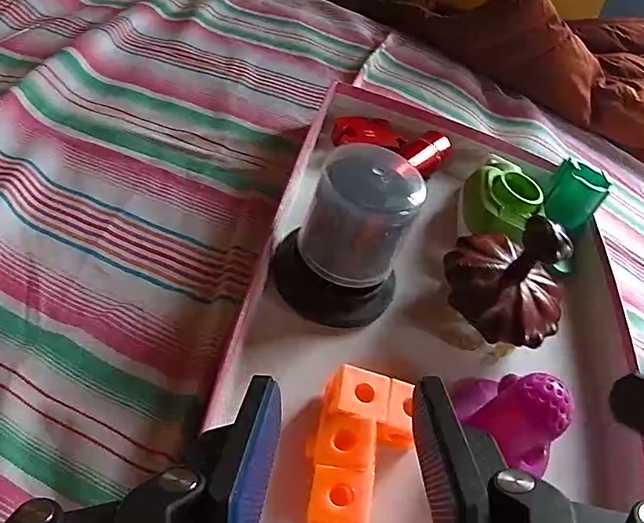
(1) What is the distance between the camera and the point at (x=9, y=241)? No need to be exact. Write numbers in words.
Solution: One hundred ninety-eight millimetres
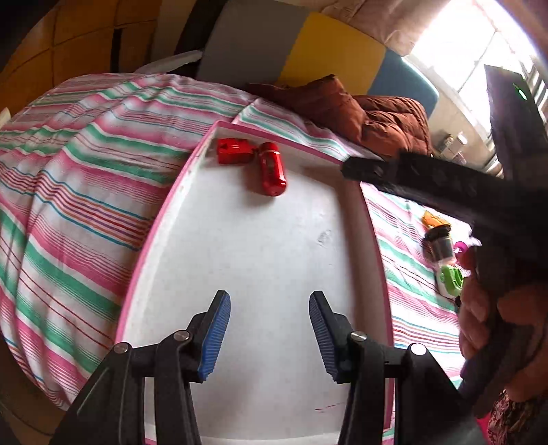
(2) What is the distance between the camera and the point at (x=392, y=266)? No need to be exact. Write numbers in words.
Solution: Two hundred twenty-eight millimetres
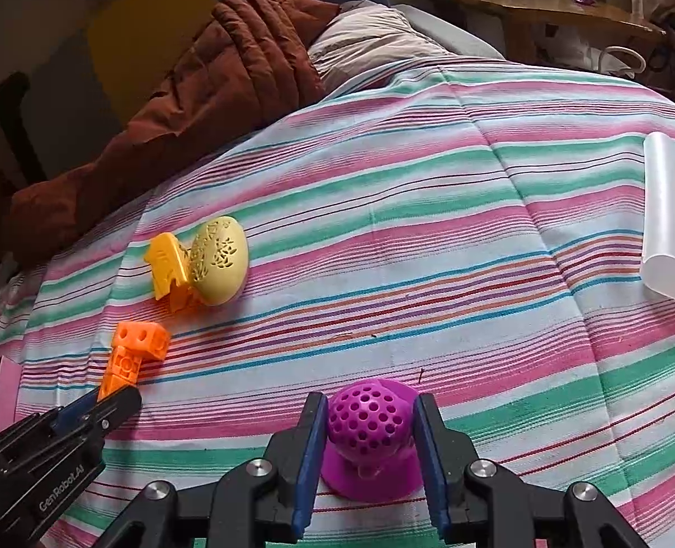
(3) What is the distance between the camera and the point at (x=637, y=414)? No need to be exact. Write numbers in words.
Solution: One hundred two millimetres
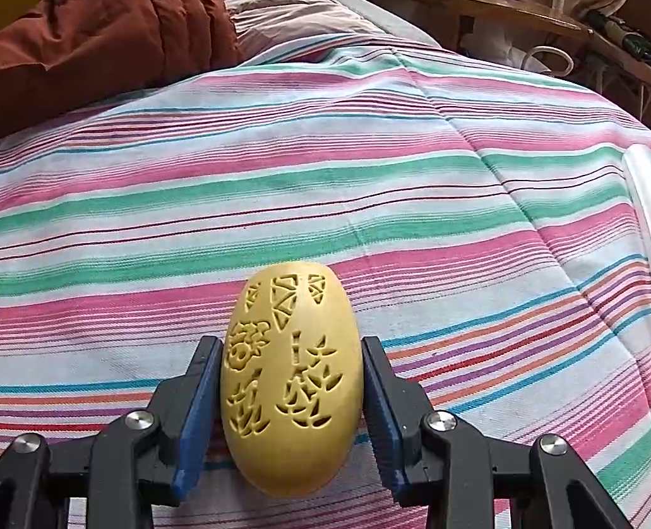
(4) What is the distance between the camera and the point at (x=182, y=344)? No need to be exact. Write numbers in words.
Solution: One hundred thirty millimetres
